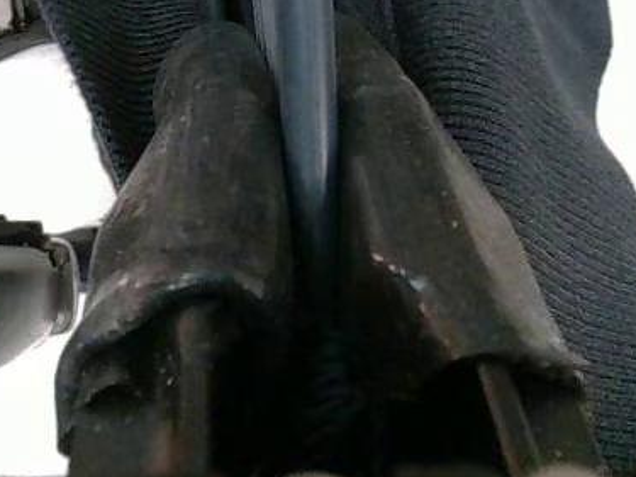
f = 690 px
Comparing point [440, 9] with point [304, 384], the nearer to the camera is point [304, 384].
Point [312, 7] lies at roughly 2.4 in from the camera.
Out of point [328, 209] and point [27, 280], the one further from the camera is point [27, 280].
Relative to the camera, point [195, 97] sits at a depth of 2.6 in.
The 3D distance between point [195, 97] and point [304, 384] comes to 1.2 in.
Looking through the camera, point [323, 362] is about 2.6 in away.
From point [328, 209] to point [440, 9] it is 1.9 in.
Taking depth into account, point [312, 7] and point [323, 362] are 1.3 in apart.
